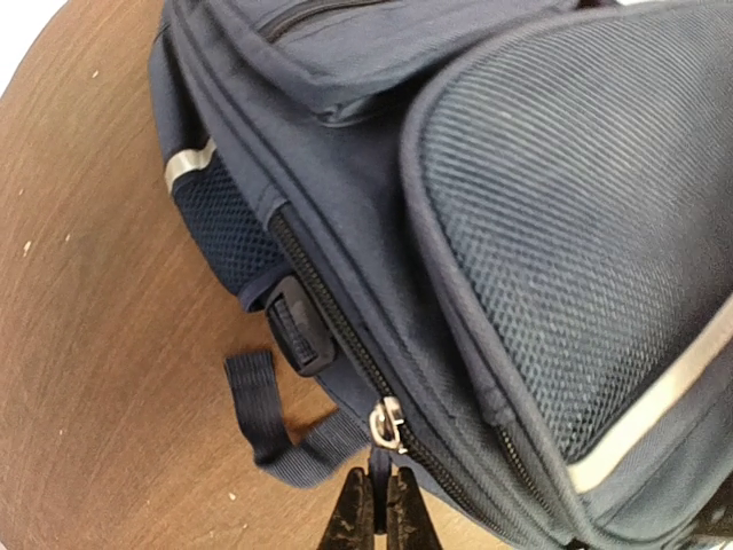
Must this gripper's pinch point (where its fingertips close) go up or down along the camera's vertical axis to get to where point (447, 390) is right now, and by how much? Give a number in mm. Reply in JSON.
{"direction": "up", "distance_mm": 29}

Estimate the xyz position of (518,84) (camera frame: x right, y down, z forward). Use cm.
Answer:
(4.4, -6.2, 10.2)

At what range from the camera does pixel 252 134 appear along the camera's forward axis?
10.6 cm

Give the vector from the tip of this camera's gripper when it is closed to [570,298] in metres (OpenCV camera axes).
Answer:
(0.049, -0.050, -0.002)

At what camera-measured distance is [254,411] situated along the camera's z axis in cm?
18.8

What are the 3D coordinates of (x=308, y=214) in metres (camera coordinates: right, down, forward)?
(-0.018, -0.019, 0.099)

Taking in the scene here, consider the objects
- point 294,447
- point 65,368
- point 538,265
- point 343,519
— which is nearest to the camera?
point 343,519

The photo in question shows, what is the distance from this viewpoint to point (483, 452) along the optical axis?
0.084 metres

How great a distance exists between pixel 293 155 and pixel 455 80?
5.1cm

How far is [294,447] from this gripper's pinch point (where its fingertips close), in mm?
103

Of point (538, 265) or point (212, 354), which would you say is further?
point (212, 354)

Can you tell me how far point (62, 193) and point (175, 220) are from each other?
0.374 feet

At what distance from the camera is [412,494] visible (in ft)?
0.253

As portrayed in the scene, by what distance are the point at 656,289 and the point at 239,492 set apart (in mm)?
225

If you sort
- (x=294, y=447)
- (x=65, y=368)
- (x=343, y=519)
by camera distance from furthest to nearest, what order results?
(x=65, y=368) > (x=294, y=447) > (x=343, y=519)

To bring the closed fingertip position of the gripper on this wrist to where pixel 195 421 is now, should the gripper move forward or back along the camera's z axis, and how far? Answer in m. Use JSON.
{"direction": "forward", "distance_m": 0.103}

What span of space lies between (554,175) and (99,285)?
251 millimetres

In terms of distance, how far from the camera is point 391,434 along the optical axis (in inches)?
3.56

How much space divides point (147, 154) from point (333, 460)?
0.678 ft

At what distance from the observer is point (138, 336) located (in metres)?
0.199

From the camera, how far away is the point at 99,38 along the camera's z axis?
0.205m

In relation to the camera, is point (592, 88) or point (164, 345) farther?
point (164, 345)

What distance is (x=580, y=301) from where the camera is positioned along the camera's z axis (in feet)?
0.299

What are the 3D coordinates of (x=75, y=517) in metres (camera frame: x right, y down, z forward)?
(-0.247, 0.189, 0.210)

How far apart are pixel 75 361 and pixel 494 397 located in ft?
0.868

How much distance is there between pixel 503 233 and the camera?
0.301 ft
